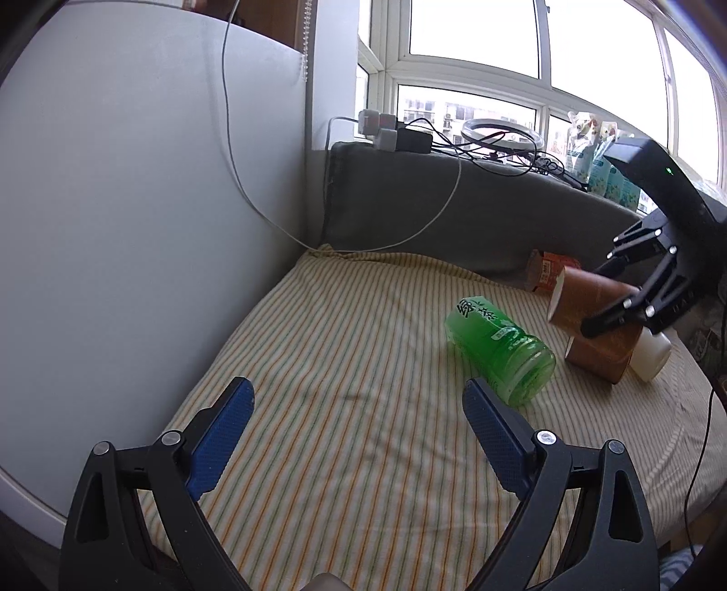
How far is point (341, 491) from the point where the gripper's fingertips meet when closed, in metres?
0.102

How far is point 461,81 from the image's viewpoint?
0.831m

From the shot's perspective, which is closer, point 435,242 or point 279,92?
point 279,92

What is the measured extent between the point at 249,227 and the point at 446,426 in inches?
13.59

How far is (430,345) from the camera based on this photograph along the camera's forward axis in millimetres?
303

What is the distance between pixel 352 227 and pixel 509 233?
0.935ft

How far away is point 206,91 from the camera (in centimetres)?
20.4

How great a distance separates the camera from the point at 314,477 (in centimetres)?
17.0

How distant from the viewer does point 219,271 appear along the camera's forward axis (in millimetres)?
315

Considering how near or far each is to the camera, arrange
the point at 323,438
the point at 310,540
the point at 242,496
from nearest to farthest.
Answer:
1. the point at 310,540
2. the point at 242,496
3. the point at 323,438

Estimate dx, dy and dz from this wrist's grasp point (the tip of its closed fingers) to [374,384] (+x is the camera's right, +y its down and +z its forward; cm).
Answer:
(1.5, 4.1, 11.9)

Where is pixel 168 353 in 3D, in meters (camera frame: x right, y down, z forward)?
(-0.201, 0.054, 0.243)

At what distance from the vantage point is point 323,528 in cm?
13.7

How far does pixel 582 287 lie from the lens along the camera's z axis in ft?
0.563

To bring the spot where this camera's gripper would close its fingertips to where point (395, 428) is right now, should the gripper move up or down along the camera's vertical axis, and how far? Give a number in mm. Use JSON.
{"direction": "down", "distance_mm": 68}

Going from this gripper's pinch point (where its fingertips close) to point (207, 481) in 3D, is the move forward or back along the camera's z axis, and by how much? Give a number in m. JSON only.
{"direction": "back", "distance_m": 0.067}

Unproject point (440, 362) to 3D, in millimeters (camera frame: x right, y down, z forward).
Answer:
(85, 63, 279)

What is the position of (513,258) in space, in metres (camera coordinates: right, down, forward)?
(0.278, -0.078, 0.443)

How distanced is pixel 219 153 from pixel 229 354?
0.231 m

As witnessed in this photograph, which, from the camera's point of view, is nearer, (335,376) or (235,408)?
(235,408)

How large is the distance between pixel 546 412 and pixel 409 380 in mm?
147

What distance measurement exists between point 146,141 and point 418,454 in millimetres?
348

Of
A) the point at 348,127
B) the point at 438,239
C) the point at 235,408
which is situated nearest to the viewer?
the point at 235,408

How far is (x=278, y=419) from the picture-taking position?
21.1cm

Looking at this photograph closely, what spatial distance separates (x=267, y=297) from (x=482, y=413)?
0.322 m

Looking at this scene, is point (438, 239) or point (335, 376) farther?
point (438, 239)

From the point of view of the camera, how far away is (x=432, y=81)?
34.26 inches
